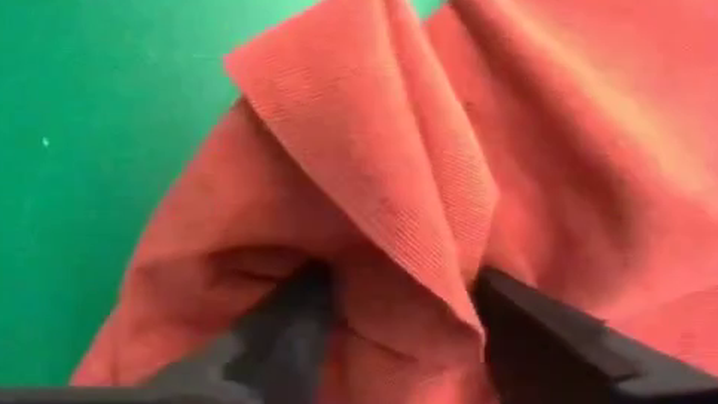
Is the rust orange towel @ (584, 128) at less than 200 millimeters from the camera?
Yes
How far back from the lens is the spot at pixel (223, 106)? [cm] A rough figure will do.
Approx. 11 centimeters
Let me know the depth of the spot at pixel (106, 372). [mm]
Approx. 97 millimeters
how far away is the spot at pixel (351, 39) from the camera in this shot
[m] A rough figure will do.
Approx. 0.09 meters
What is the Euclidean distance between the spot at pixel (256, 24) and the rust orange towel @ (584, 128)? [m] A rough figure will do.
Approx. 0.08 meters
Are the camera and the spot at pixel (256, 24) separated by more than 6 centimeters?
Yes
